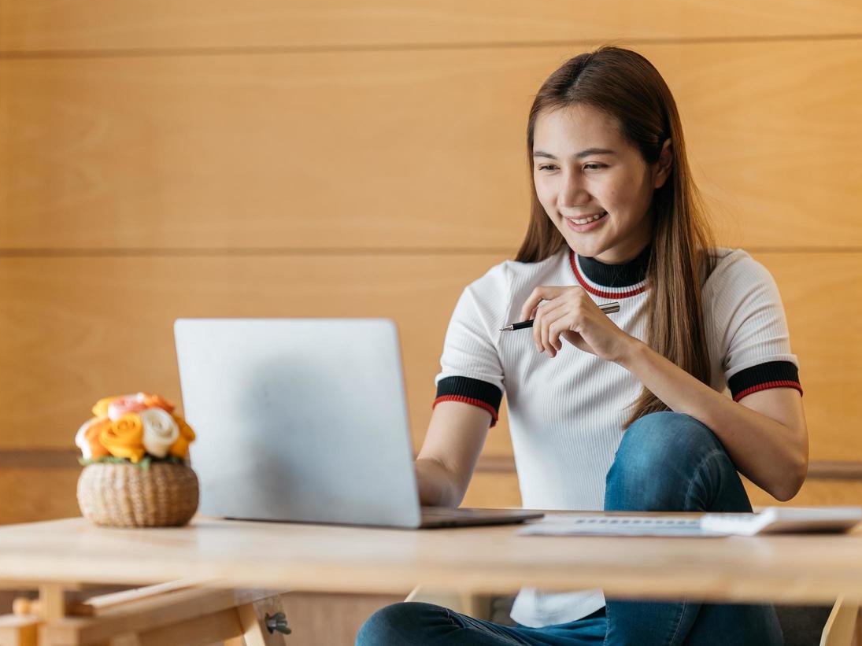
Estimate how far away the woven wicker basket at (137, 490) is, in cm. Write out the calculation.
Edge pixels: (76, 496), (199, 493)
Real size ≈ 11.8 cm
Size in the image = √((199 − 76)² + (496 − 493)²) = 123 px
Focal length ≈ 2860 px
Distance from the camera = focal length × real size / size in the image = 2860 × 11.8 / 123 = 274.4 cm
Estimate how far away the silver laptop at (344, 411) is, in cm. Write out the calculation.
Edge pixels: (200, 513), (537, 513)
Real size ≈ 32.7 cm
Size in the image = 537 − 200 = 337 px
Distance from the camera = focal length × real size / size in the image = 2860 × 32.7 / 337 = 277.5 cm
